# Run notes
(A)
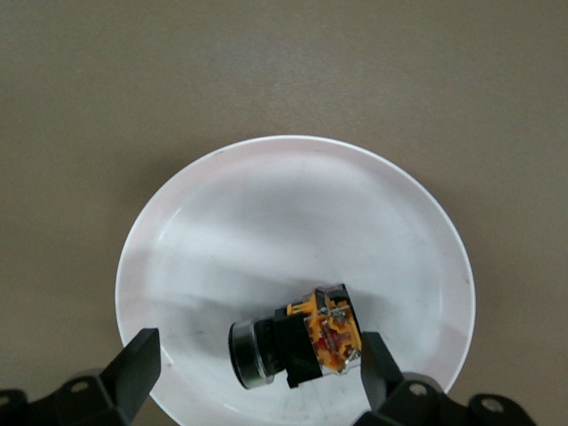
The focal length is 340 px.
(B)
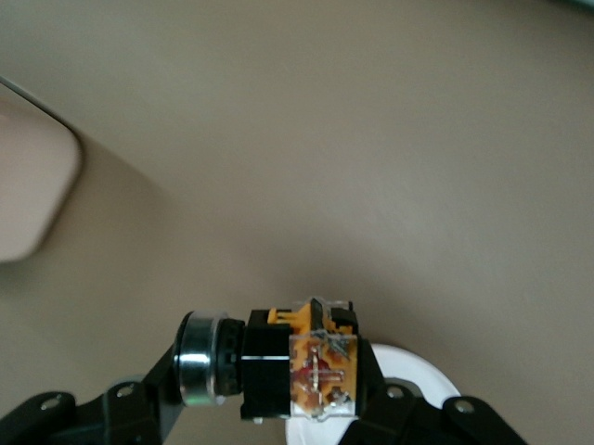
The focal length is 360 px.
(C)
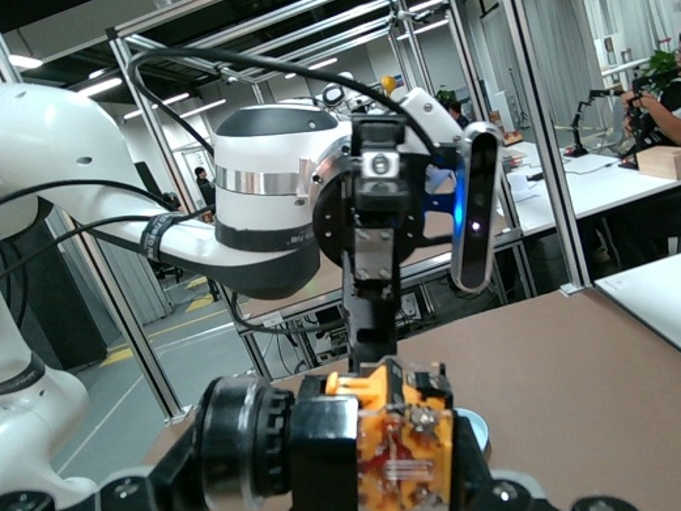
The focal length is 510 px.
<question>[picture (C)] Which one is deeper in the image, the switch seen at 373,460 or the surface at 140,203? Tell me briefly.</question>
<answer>The surface at 140,203 is the more distant one.</answer>
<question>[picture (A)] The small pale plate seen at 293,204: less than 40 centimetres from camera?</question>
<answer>yes</answer>
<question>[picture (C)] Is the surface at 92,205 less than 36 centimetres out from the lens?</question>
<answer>no</answer>
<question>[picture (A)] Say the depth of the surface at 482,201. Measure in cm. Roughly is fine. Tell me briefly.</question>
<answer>About 18 centimetres.</answer>
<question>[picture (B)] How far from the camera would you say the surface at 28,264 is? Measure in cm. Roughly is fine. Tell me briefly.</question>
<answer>Around 48 centimetres.</answer>
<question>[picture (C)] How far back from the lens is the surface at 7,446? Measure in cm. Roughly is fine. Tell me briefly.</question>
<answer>Roughly 66 centimetres.</answer>
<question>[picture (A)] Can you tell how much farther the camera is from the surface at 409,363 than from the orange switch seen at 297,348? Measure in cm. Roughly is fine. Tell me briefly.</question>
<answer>I'd say 3 centimetres.</answer>
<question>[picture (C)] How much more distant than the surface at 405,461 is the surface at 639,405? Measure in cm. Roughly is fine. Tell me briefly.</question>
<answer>Something like 68 centimetres.</answer>
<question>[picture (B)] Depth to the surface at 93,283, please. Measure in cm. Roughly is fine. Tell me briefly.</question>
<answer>The camera is 45 centimetres from the surface at 93,283.</answer>
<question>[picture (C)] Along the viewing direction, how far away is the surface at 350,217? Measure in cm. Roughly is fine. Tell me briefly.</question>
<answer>That's 34 centimetres.</answer>
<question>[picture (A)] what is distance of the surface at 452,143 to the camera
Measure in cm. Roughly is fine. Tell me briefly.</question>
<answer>I'd estimate 17 centimetres.</answer>
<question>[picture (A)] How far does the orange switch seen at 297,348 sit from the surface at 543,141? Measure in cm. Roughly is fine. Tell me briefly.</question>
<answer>My estimate is 16 centimetres.</answer>
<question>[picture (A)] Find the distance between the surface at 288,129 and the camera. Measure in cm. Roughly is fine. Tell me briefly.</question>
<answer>The depth is 18 centimetres.</answer>
